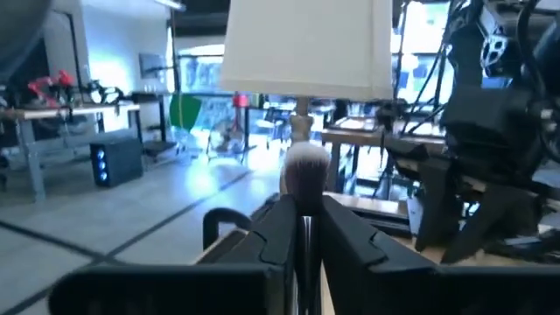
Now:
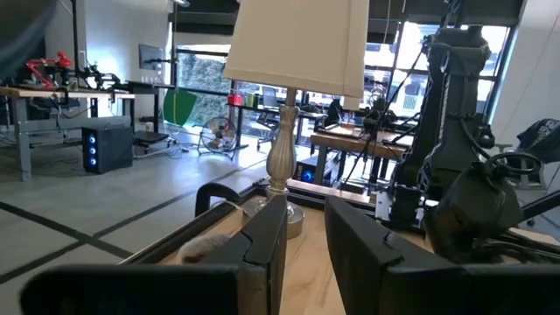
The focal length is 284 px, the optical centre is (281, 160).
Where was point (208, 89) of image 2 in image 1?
[213, 92]
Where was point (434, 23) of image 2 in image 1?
[440, 1]
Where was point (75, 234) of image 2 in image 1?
[91, 253]
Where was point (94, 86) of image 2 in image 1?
[98, 100]
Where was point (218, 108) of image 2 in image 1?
[224, 109]
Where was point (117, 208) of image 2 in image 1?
[131, 223]
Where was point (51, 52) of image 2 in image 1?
[53, 68]
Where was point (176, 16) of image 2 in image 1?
[174, 21]
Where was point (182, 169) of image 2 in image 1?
[193, 176]
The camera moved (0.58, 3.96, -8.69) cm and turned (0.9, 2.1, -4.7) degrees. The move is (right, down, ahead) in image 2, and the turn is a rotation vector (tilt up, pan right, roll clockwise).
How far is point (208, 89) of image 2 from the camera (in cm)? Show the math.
Match in image 1: (213, 92)
Lens distortion: small
With the camera's turn undone = (213, 92) rotated by (-0.9, -2.1, 4.7) degrees = (208, 90)
Parallax in y = 90 - 89 = 1 px, too small to triangulate
Depth by eye ≈ 500.8 cm
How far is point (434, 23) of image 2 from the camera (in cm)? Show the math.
Match in image 1: (440, 1)
Lens distortion: small
With the camera's turn undone = (440, 1) rotated by (-0.9, -2.1, 4.7) degrees = (437, 23)
Parallax in x = 437 - 434 = 3 px, too small to triangulate
Depth by eye ≈ 380.8 cm
